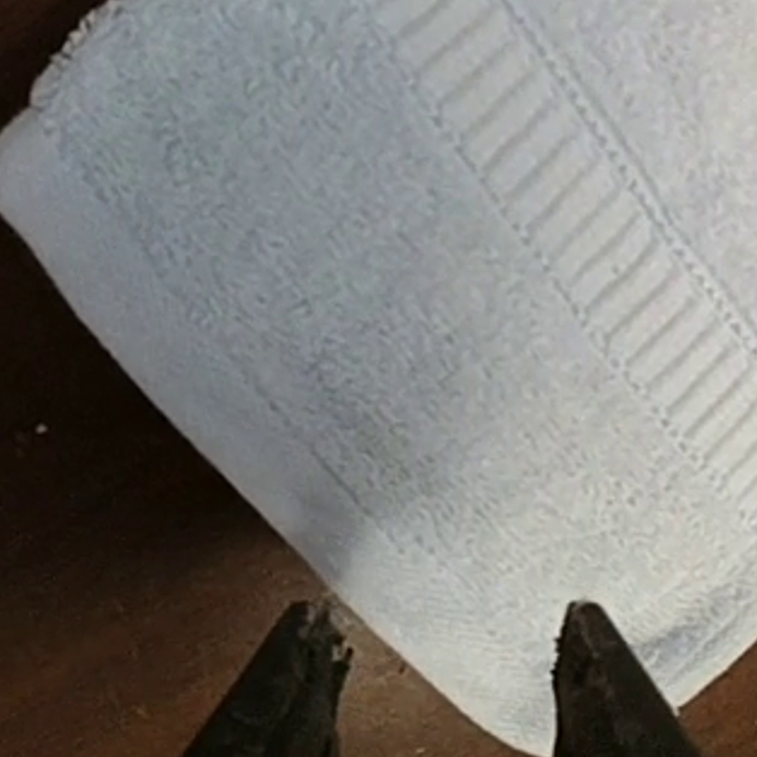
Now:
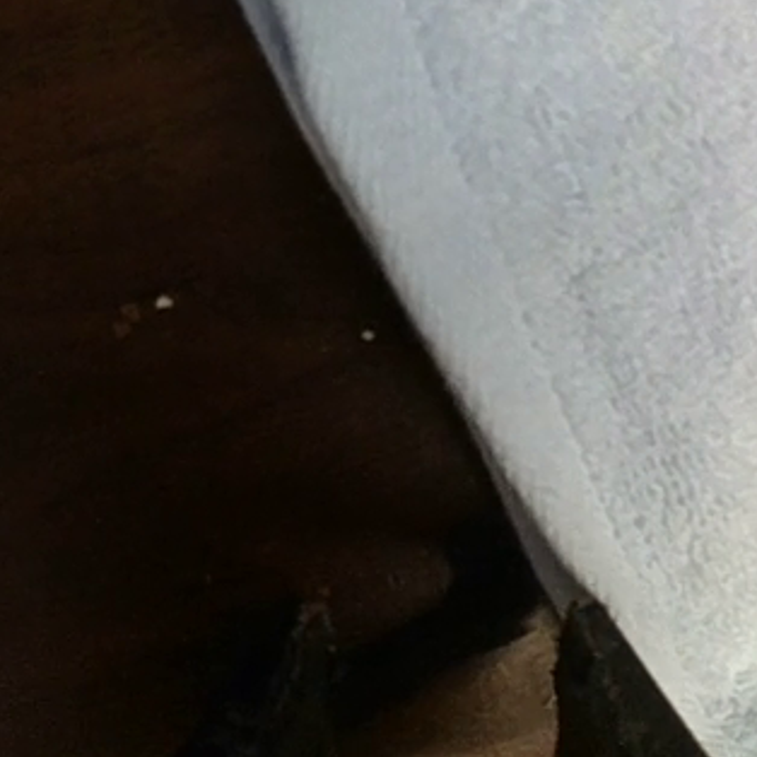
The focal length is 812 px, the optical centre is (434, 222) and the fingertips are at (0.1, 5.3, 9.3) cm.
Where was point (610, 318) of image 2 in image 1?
[346, 389]
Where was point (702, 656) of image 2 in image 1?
[518, 632]
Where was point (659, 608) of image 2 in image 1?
[458, 601]
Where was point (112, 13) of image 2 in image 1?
out of view
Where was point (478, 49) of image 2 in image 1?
[189, 220]
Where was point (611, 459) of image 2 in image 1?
[377, 495]
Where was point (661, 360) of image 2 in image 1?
[398, 412]
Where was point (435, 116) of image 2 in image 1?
[158, 284]
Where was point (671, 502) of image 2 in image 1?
[438, 520]
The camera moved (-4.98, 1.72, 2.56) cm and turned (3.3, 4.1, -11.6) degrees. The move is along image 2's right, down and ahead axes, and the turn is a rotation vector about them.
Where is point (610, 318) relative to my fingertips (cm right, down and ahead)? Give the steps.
Match in image 1: (346, 389)
Lens distortion: small
With the camera's turn undone = (346, 389) rotated by (-3.3, -4.1, 11.6) degrees = (248, 413)
Parallax in x = 248 − 610 = -362 px
Pixels from centre = 248 − 434 = -186 px
Depth = (focal length × move right − pixels from centre × move ahead) / parallax = (812 × (-4.98) − (-186) × 2.56) / (-362) = (-4043.76 − (-476.16)) / (-362) = -3567.6 / (-362) = 9.9 cm
Right of the camera = (x − centre x) × depth / focal length = (610 − 434) × 9.9 / 812 = 2.1 cm
Down from the camera = (y − centre y) × depth / focal length = (318 − 222) × 9.9 / 812 = 1.2 cm
Offset = (right, down, depth) − fingertips = (2.1, 1.2, 9.9) − (0.1, 5.3, 9.3) = (2.0, -4.1, 0.6) cm
Is that point where the fingertips would close? no
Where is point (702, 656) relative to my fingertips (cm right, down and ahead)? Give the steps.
Match in image 1: (518, 632)
Lens distortion: too large to triangulate
Estimated depth ≈ 10.1 cm
Right of the camera ≈ 3.9 cm
Down from the camera ≈ 6.2 cm
Offset = (right, down, depth) − fingertips = (3.9, 6.2, 10.1) − (0.1, 5.3, 9.3) = (3.8, 0.9, 0.8) cm
Is that point where the fingertips would close? maybe
